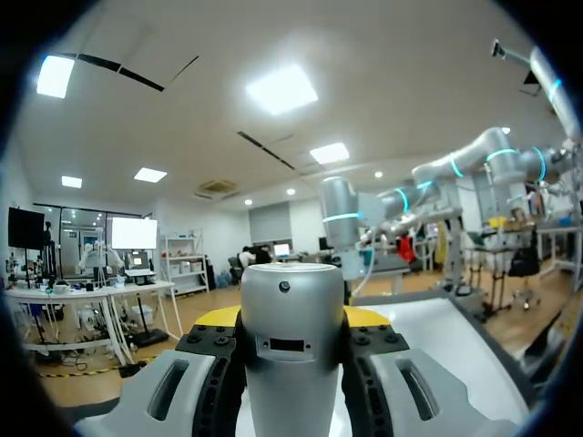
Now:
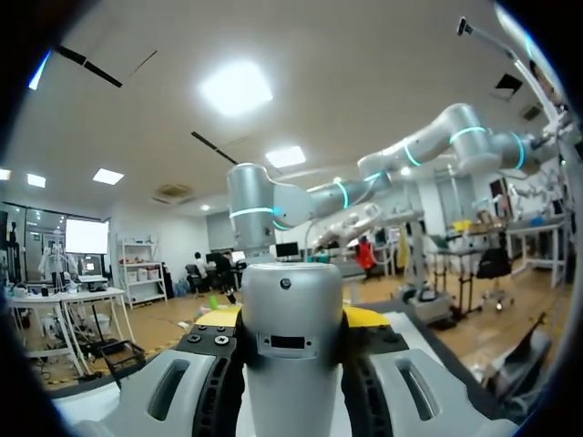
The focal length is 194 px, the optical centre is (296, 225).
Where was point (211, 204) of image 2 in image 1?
[255, 199]
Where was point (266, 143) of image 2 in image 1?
[310, 140]
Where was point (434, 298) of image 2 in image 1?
[469, 293]
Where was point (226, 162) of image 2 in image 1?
[271, 159]
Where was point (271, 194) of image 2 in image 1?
[356, 202]
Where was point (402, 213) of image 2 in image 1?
[442, 210]
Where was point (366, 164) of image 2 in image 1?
[418, 173]
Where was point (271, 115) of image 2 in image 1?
[315, 114]
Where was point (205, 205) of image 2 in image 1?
[248, 199]
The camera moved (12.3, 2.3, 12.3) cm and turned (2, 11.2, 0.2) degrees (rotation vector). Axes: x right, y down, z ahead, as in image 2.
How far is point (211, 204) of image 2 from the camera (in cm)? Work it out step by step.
Match in image 1: (255, 199)
Lens distortion: small
Corrected for the turn = (255, 199) rotated by (-2, -11.2, -0.2) degrees = (213, 205)
Parallax in x = 213 - 211 = 2 px, too small to triangulate
Depth by eye ≈ 485.1 cm
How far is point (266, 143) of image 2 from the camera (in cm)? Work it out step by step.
Match in image 1: (310, 140)
Lens distortion: too large to triangulate
Depth by eye ≈ 277.6 cm
